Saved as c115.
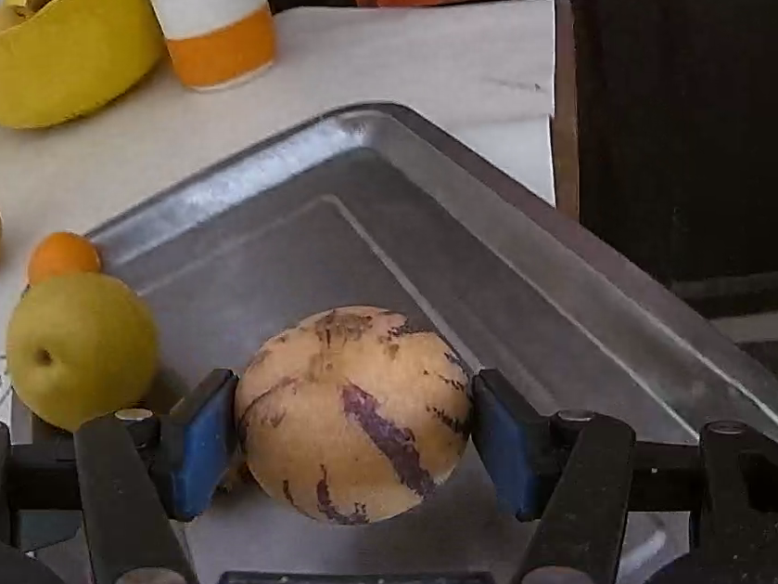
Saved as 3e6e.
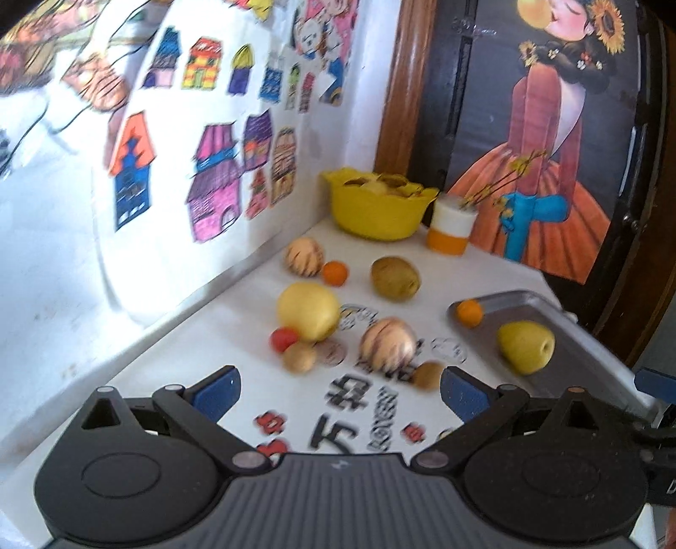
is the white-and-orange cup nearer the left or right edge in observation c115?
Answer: left
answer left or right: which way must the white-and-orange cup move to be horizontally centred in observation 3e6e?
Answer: left
